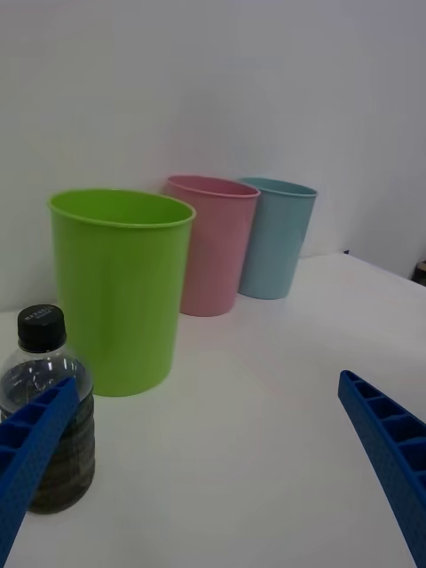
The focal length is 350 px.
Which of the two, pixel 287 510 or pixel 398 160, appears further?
pixel 398 160

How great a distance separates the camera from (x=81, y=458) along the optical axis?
0.942 ft

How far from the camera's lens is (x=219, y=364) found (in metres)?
0.508

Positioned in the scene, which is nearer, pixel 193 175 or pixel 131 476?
pixel 131 476

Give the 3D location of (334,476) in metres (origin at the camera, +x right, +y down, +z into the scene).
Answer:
(0.124, 0.192, 0.349)

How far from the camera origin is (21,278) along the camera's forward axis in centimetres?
55.2

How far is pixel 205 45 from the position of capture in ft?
1.896

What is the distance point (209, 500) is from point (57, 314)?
216 millimetres

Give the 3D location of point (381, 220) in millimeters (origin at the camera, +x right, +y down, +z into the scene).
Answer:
(559, -215, 1145)

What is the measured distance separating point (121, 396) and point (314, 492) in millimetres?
239

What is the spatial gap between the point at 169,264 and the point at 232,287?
275 mm

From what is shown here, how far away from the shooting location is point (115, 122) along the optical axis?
54.4cm

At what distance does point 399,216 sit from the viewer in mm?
1203

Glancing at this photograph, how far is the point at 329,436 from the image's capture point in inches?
15.76

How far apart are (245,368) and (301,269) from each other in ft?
1.513

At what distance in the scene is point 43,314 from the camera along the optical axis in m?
0.244

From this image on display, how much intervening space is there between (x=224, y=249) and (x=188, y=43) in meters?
0.340

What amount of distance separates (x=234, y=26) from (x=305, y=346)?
560 millimetres

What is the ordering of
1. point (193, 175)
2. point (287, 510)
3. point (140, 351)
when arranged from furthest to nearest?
point (193, 175), point (140, 351), point (287, 510)

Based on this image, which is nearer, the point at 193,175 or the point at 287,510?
the point at 287,510

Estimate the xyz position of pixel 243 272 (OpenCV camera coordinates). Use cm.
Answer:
(6.4, -2.6, 69.9)

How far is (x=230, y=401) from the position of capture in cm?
44.0

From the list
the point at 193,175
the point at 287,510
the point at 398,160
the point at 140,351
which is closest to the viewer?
the point at 287,510
